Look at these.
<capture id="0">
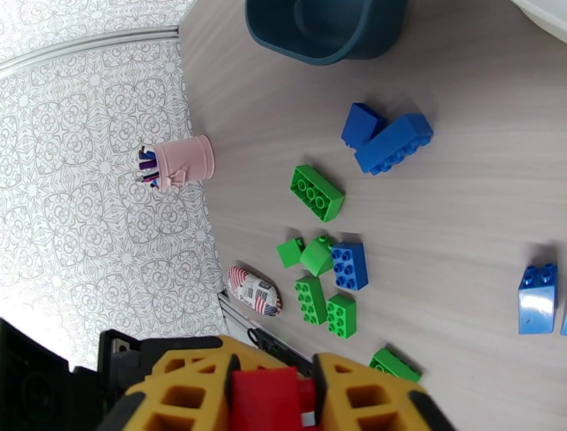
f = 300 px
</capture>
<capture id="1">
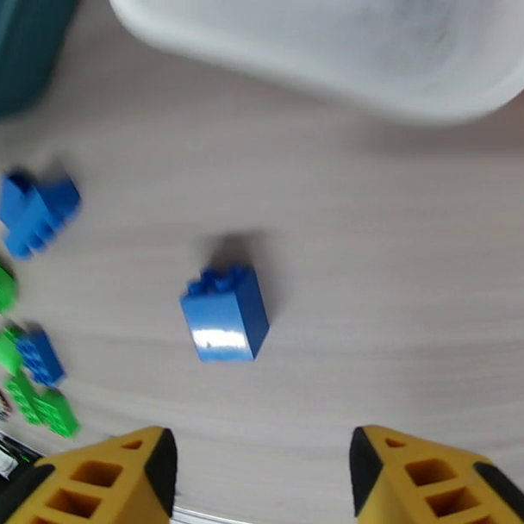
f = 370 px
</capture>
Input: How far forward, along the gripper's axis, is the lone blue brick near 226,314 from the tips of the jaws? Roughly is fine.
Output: 0.08m.
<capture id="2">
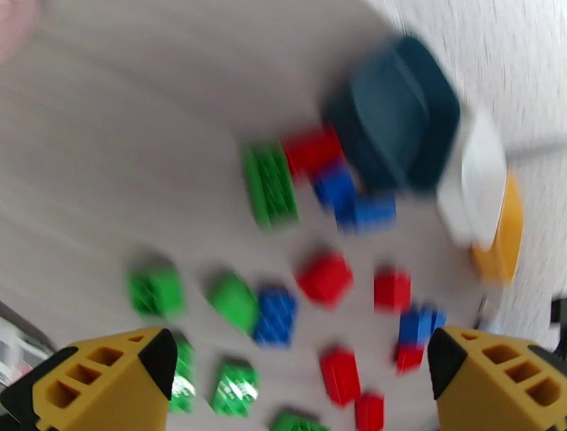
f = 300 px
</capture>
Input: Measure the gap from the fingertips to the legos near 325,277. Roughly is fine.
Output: 0.17m.
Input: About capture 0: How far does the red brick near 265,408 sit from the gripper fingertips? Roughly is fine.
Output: 0.02m.
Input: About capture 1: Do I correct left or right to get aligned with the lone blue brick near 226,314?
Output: Left.
